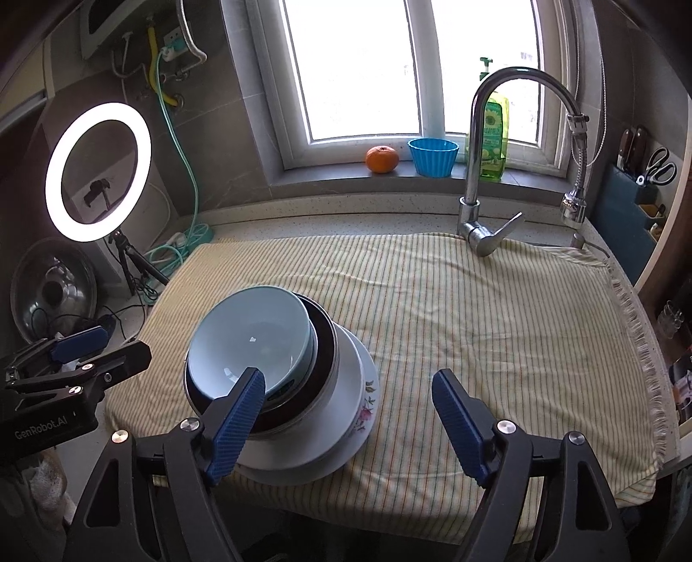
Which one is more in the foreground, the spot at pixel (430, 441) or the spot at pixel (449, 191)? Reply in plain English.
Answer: the spot at pixel (430, 441)
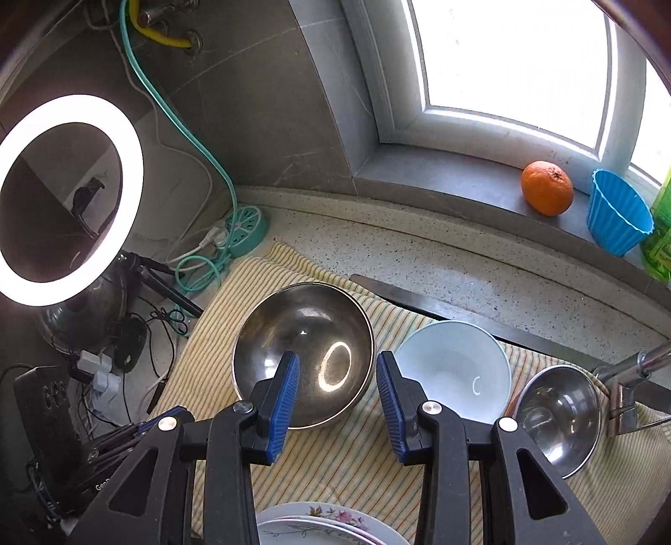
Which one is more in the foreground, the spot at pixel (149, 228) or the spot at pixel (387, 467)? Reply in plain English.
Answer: the spot at pixel (387, 467)
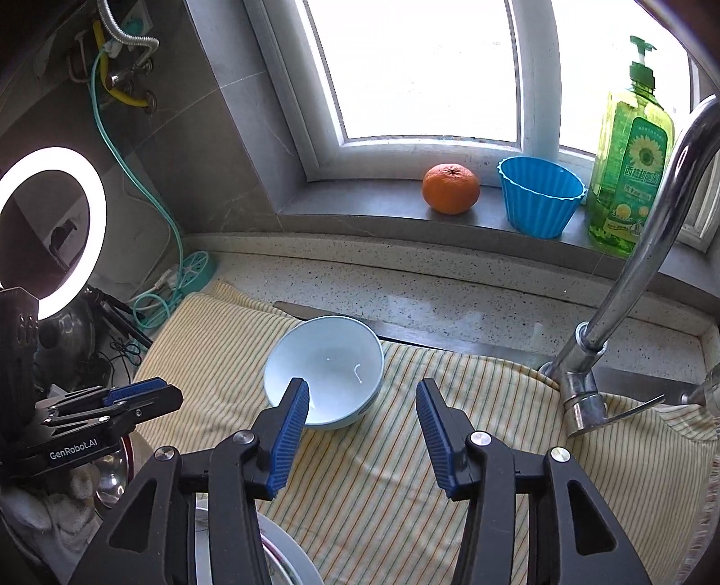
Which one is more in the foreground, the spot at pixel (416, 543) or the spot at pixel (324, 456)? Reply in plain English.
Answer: the spot at pixel (416, 543)
